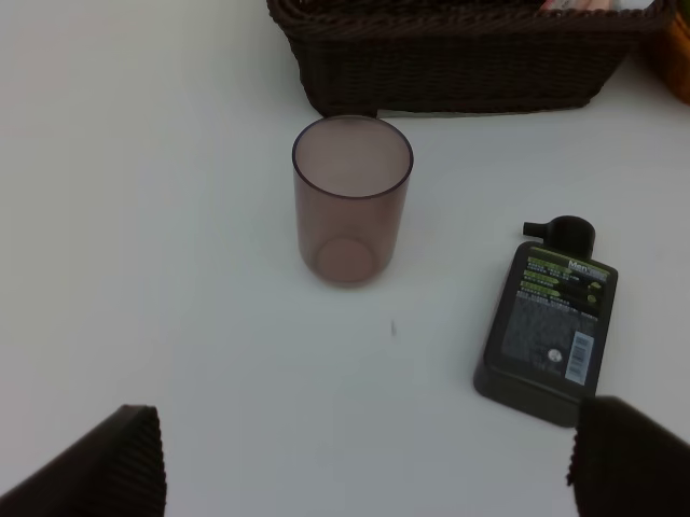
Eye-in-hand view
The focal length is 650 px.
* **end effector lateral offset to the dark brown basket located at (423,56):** 0.051 metres right
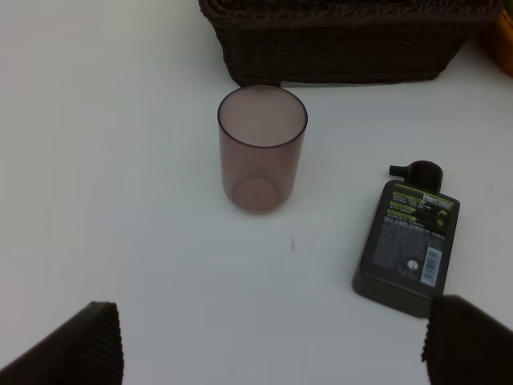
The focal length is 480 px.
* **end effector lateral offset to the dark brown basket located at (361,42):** 0.096 metres right
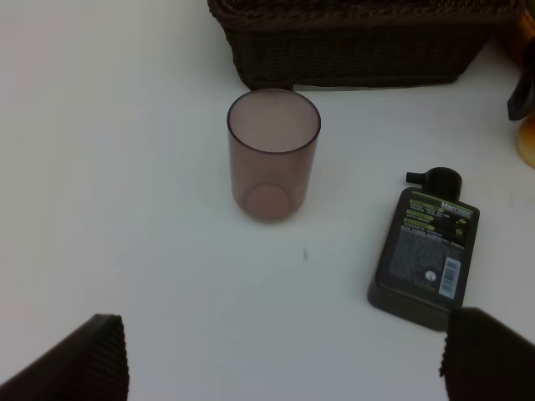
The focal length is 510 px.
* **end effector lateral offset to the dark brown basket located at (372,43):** 0.092 metres right
